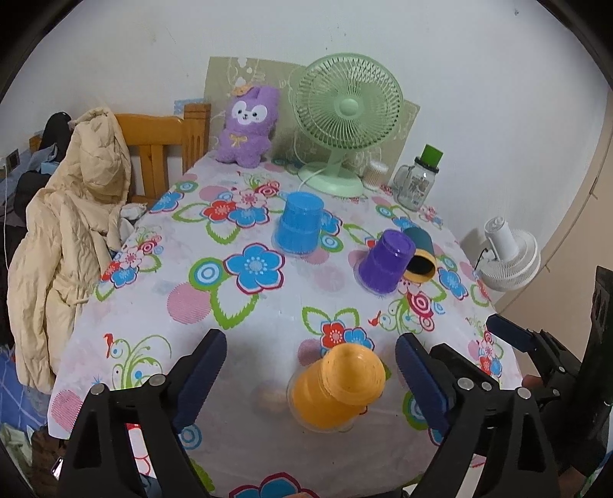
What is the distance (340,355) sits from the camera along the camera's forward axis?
17.2cm

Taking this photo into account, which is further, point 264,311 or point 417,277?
point 417,277

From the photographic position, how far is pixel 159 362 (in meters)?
0.195

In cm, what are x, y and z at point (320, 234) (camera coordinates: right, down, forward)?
(2.1, -5.7, 41.1)

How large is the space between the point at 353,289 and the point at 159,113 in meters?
0.730

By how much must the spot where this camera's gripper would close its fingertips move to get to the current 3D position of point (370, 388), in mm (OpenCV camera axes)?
(47, 57, 26)

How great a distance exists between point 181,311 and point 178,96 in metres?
0.628

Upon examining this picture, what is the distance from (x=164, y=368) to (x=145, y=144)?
2.215 feet

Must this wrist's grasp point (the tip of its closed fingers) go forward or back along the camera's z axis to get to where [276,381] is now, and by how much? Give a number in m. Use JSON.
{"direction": "forward", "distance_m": 0.090}

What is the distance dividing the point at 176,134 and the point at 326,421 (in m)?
0.726

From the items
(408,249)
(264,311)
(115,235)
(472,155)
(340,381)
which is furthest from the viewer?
(472,155)

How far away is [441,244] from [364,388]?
47.9 cm

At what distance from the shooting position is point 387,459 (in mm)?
174

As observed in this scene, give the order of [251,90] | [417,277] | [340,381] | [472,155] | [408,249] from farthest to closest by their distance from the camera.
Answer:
[472,155] > [251,90] > [417,277] > [408,249] > [340,381]

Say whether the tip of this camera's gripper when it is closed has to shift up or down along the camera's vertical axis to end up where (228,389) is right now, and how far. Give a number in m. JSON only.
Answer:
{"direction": "down", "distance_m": 0.086}

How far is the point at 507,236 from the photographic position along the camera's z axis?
611mm

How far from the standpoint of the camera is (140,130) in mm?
479

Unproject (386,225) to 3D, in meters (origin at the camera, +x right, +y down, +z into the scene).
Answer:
(0.173, -0.093, 0.500)

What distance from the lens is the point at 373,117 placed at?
1.232ft

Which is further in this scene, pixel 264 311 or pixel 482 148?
pixel 482 148

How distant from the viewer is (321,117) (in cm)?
38.9

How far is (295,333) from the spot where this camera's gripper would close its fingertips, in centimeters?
14.3

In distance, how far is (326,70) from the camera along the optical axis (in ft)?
1.053

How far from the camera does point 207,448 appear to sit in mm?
152

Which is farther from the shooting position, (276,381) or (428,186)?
(428,186)

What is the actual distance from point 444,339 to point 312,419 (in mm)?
244

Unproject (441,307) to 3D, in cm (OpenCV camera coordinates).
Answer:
(22.8, 6.8, 35.6)
